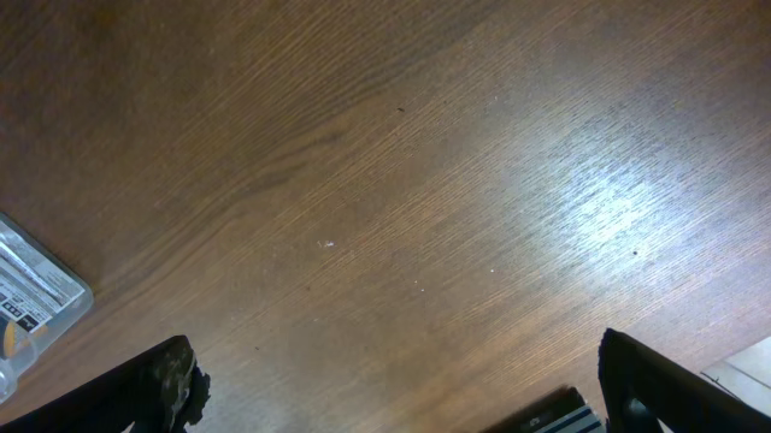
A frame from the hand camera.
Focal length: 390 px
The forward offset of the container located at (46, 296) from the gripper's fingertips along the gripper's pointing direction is 16 cm.
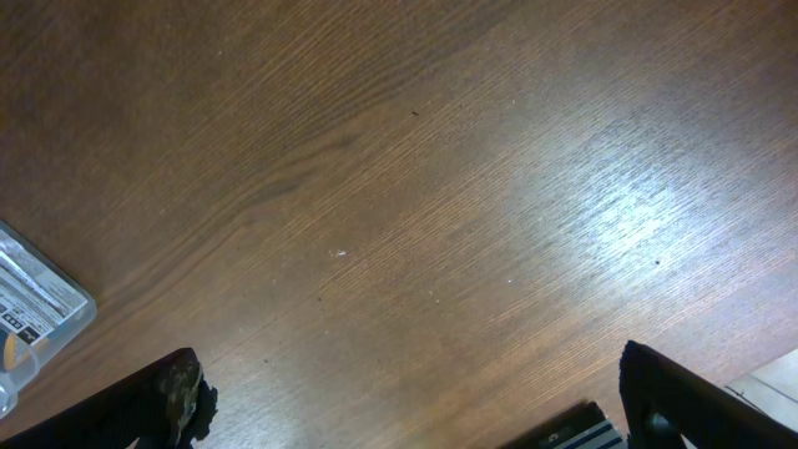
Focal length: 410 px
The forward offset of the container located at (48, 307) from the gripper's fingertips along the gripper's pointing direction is 16 cm.
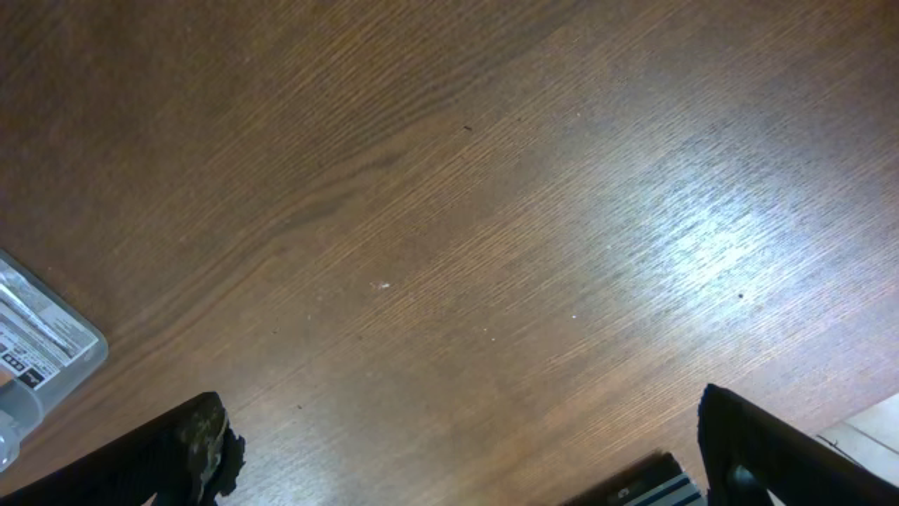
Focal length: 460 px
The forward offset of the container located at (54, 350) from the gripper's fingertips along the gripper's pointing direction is 15 cm.
